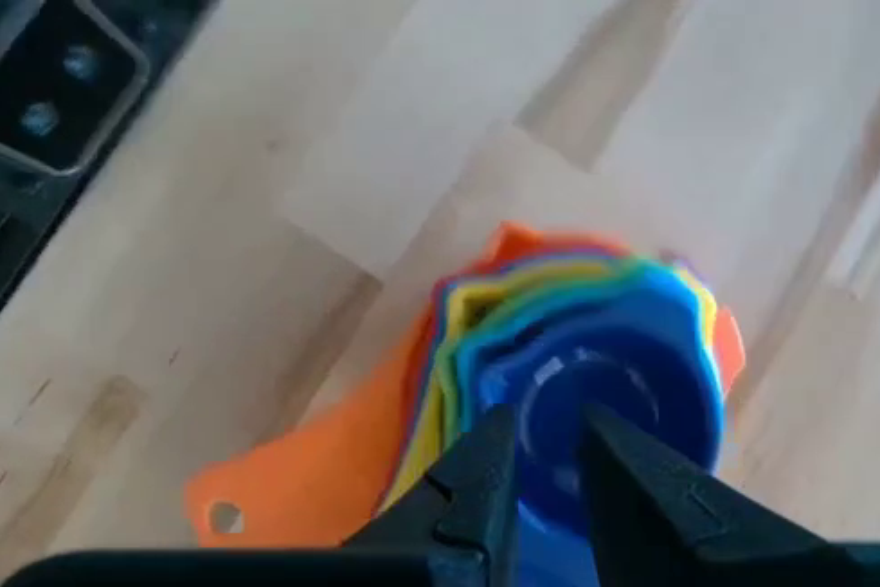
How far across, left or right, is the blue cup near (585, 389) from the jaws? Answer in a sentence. It comes to 0.01 meters right.
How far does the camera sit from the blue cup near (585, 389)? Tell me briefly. Estimated at 0.13 meters.
